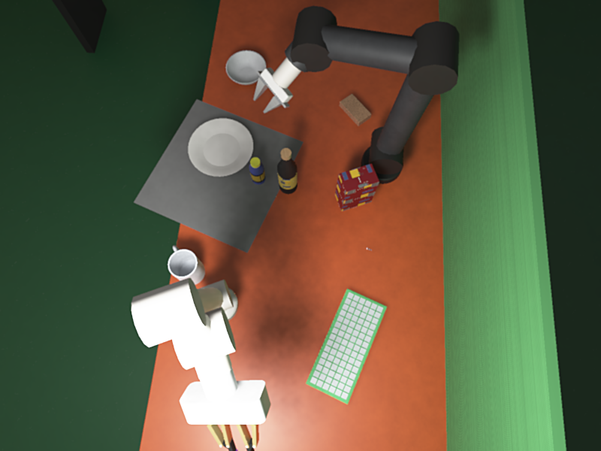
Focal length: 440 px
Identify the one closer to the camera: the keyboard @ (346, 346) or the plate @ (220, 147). The keyboard.
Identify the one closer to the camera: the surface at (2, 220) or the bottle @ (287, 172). The bottle @ (287, 172).
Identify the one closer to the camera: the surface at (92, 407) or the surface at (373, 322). The surface at (373, 322).
